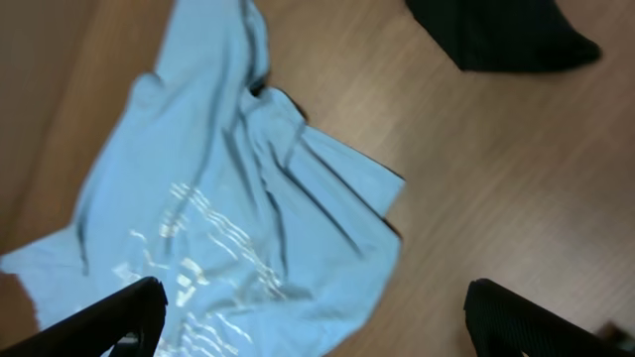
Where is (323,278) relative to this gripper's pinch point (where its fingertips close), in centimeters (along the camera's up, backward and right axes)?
(-9.2, -31.0, 1.2)

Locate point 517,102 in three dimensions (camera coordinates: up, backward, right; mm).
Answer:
(74, -318, 202)

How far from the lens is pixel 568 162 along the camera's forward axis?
0.311 m

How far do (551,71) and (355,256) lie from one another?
0.892 feet

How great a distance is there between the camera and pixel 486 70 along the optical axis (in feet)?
1.036

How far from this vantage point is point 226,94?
1.336 ft

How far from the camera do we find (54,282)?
0.562 m

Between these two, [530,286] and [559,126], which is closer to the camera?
[559,126]

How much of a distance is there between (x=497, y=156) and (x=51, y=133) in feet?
2.116

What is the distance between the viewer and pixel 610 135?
0.980 feet

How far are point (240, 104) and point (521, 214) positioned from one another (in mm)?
339

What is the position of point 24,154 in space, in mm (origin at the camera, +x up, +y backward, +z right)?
(37, -510, -465)

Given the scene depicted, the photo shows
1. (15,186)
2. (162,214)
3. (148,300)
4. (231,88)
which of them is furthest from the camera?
(15,186)

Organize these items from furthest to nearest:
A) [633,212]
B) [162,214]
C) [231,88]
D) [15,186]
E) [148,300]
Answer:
[15,186] → [162,214] → [231,88] → [633,212] → [148,300]

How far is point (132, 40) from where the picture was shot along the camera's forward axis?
0.445 meters

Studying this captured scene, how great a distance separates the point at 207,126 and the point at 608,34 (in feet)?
1.418

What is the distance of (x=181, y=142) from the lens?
0.442 meters

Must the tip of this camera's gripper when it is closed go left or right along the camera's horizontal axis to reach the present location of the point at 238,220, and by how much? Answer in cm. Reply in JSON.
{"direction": "left", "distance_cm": 10.1}

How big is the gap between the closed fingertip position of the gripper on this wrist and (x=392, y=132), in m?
0.289

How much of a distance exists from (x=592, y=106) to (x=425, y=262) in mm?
222

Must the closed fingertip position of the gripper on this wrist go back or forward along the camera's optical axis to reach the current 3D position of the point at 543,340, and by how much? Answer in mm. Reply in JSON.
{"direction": "back", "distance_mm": 31}

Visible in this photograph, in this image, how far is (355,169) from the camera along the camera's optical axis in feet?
1.228

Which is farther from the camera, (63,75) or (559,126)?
(63,75)

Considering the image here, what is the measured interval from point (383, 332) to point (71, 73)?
22.86 inches

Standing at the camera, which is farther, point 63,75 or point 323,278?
point 63,75

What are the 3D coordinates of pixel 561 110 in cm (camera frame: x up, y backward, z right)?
(6.4, -30.7, 23.8)

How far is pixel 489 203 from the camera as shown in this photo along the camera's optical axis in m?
0.337
